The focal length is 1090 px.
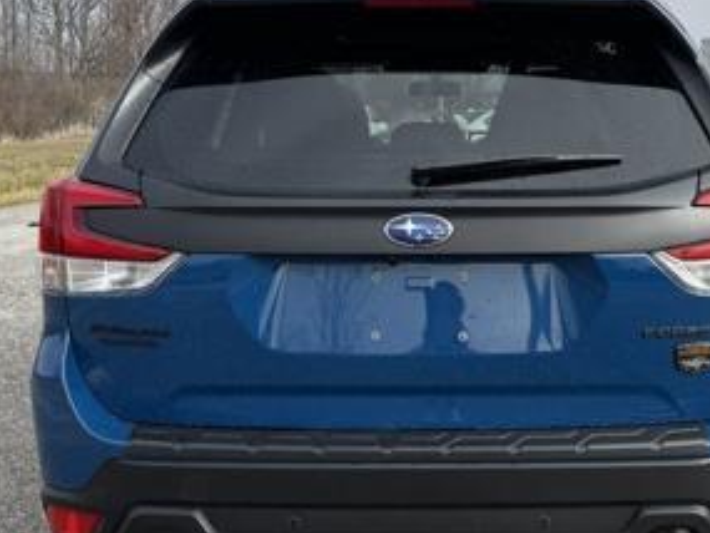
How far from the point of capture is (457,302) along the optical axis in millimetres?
2470

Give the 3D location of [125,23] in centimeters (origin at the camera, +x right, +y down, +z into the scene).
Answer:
(-1026, -1096, 4989)

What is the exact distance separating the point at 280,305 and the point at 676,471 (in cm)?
98

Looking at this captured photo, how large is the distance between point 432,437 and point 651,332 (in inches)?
21.9

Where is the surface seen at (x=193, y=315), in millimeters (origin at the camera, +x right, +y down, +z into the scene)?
(-363, 108, 2523)

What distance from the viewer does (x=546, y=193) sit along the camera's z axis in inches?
97.5

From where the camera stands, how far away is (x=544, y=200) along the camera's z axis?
96.7 inches

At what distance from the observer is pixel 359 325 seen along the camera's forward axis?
2.49 metres

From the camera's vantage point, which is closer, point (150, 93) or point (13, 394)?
point (150, 93)

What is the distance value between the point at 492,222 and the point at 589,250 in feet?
0.75

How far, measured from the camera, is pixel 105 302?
2.59 meters

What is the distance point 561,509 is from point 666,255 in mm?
625

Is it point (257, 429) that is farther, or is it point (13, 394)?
point (13, 394)

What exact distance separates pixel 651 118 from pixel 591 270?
46 centimetres

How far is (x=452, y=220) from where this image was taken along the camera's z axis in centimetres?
243

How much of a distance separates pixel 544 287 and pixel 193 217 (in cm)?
81

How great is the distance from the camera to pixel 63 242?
2.62m

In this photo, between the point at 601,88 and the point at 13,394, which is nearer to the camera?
the point at 601,88

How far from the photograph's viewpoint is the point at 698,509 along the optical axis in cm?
250

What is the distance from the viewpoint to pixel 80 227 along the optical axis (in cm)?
260

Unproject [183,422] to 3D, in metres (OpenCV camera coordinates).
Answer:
(-0.39, 0.36, 2.60)
